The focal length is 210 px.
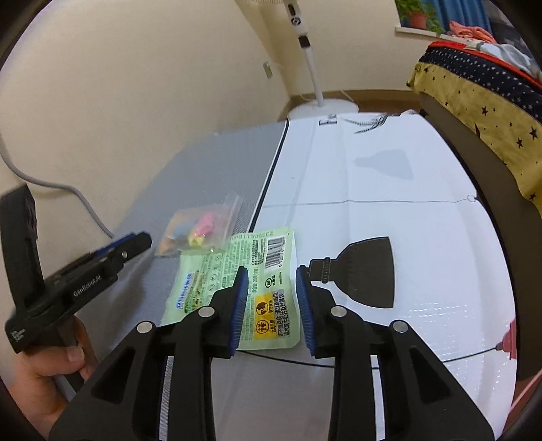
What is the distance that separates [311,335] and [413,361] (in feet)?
0.138

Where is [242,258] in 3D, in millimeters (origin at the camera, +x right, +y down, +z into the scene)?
(-24, 30, 171)

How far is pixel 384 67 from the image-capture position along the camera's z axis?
83.4cm

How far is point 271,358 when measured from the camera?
0.379 feet

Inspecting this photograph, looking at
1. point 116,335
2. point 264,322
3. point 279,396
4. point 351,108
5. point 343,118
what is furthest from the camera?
point 351,108

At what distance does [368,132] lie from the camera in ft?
0.796

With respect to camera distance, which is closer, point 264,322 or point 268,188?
point 264,322

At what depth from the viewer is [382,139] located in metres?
0.225

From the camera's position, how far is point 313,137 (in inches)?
10.66

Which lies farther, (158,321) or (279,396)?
(158,321)

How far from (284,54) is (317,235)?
1273 mm

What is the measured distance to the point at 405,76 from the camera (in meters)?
0.826

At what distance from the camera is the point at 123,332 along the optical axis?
155 mm

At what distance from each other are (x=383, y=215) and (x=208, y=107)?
1.695 feet

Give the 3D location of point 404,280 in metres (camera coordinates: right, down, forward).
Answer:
(0.093, 0.040, 0.119)

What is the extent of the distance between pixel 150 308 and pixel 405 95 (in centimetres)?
149.4

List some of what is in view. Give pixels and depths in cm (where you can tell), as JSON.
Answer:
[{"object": "green snack wrapper", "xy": [233, 267]}, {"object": "white printed cloth", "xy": [423, 163], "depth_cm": 17.9}]

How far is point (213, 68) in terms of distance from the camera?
477 millimetres
